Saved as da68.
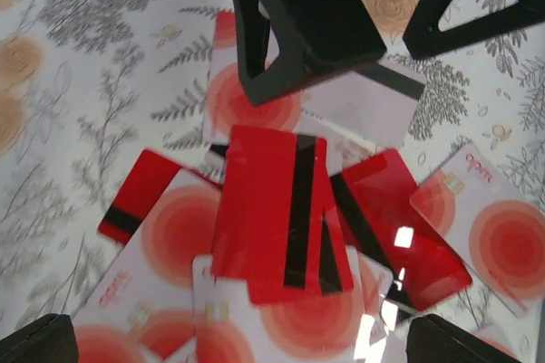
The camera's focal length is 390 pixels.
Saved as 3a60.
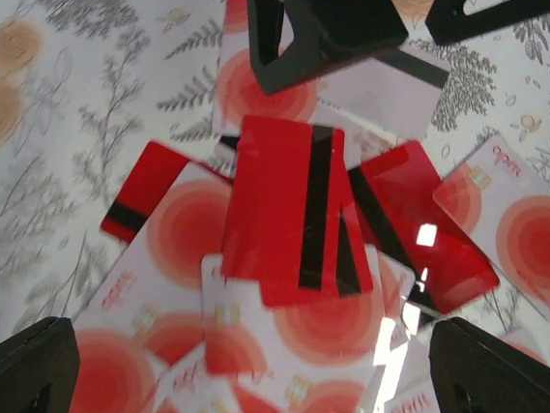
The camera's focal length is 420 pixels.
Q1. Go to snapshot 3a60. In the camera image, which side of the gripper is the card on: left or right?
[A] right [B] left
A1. [A] right

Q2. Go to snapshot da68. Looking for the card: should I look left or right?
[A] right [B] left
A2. [A] right

